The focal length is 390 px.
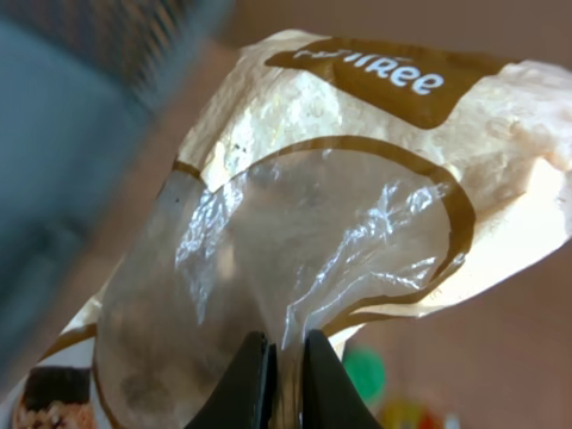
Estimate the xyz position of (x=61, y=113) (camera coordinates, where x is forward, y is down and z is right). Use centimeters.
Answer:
(45.6, -12.1, -27.0)

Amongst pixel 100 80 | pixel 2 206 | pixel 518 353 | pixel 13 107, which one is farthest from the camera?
pixel 518 353

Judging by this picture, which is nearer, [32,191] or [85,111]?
[32,191]

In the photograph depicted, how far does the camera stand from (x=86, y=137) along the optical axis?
1.512ft

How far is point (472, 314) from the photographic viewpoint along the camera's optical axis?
0.693 m

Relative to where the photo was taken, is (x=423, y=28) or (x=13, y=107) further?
(x=423, y=28)

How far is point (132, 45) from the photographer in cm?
51.1

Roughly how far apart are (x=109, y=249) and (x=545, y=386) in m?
0.797

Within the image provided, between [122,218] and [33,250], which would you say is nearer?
[33,250]

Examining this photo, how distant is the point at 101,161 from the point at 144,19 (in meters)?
0.216

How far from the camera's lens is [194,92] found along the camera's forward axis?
0.558m

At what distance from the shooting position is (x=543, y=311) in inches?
30.35

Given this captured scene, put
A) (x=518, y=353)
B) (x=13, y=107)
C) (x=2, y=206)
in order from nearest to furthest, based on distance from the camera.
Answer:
(x=2, y=206), (x=13, y=107), (x=518, y=353)

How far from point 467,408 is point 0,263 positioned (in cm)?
70.5

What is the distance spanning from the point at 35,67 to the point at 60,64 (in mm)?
28

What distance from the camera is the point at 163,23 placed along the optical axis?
1.771 ft

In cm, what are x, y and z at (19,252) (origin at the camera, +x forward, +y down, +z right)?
(40.8, 4.1, -28.9)

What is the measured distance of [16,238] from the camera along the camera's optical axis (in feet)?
1.342

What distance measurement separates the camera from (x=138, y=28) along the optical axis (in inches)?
20.48

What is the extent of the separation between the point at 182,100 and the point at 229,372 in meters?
0.532

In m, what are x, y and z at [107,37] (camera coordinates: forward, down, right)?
(0.491, -0.229, -0.230)

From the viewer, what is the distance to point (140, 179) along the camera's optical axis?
501 millimetres

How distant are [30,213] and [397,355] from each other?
544mm
